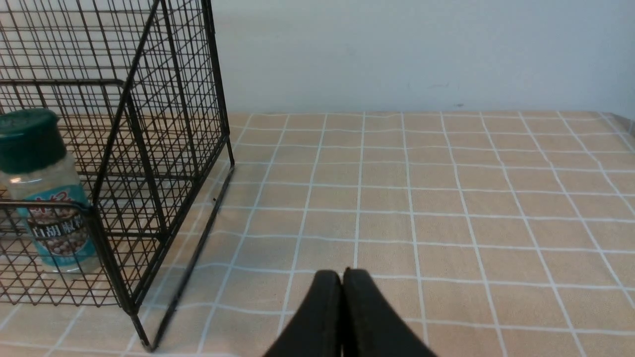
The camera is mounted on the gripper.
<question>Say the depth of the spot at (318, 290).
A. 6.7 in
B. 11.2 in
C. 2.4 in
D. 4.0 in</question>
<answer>D</answer>
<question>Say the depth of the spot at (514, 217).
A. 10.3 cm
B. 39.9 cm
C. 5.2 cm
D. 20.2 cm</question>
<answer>B</answer>
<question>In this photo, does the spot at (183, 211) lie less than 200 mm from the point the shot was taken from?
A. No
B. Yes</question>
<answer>A</answer>
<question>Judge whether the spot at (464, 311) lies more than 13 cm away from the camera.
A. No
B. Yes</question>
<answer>B</answer>
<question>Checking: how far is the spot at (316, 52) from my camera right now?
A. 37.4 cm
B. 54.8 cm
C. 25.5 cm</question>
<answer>B</answer>
